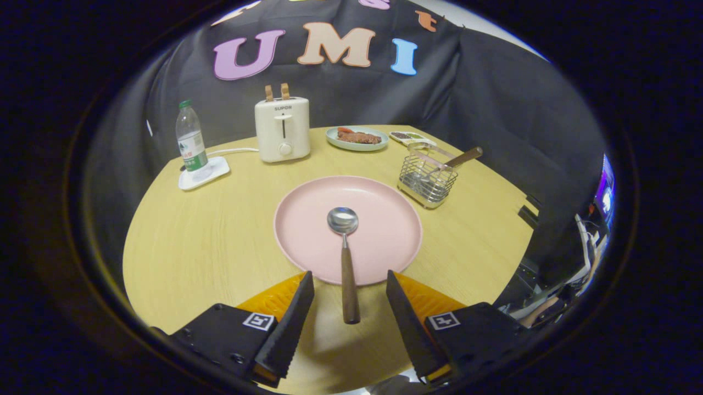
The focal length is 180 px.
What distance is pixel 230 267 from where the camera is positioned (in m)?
0.178

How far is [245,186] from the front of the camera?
0.311m

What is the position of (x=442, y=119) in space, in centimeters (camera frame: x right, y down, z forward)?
(56.9, -63.7, 93.7)

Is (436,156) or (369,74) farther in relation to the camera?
(369,74)

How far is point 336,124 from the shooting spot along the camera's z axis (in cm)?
76.8

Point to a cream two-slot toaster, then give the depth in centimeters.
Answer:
(282,129), 32.9 centimeters

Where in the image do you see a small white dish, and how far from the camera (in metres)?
[409, 137], 0.615 metres

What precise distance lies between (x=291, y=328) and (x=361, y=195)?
10.22 inches

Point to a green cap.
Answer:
(186, 103)

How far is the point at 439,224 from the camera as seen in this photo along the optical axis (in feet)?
0.932

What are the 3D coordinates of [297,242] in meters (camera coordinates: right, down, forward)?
(-0.074, 0.055, 0.219)

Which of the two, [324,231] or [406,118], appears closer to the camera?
[324,231]

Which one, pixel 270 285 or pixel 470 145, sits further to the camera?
pixel 470 145

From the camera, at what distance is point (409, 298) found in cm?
9.8

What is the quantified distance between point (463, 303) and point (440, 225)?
15.7 cm

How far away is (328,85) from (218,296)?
34.11 inches

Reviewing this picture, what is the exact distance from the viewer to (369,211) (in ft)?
0.923

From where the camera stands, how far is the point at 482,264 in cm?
21.4

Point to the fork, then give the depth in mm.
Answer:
[458,160], 221 mm

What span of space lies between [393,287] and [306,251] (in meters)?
0.124

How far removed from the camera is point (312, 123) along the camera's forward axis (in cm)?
72.0

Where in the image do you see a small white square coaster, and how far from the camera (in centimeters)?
(205, 173), 30.8 centimeters
